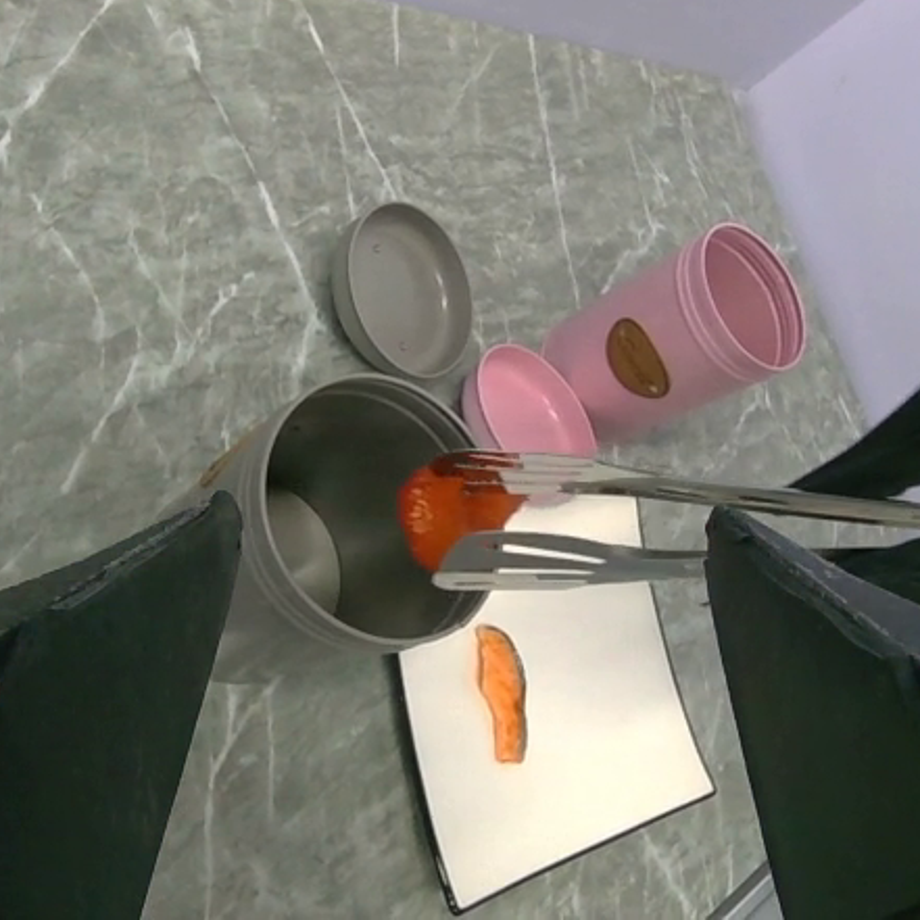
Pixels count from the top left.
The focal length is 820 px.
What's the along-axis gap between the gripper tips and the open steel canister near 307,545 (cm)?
15.0 centimetres

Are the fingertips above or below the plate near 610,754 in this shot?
above

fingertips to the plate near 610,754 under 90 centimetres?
yes

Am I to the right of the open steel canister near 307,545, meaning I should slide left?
yes

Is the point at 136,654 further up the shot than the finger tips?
no

